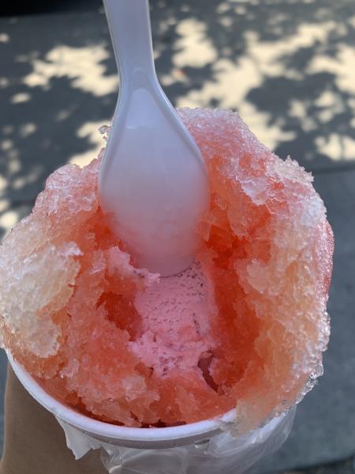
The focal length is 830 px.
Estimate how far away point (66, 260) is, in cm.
27.5
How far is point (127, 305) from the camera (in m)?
0.309
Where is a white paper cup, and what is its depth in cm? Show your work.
Location: (118, 430)
Endpoints: (17, 377), (219, 432)
Apparent size = sqrt((219 - 17)**2 + (432 - 377)**2) = 209 px
True size ~ 7.0 cm
Depth = focal length * true size / apparent size = 830 * 7.0 / 209 = 27.8 cm
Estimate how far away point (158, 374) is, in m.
0.288
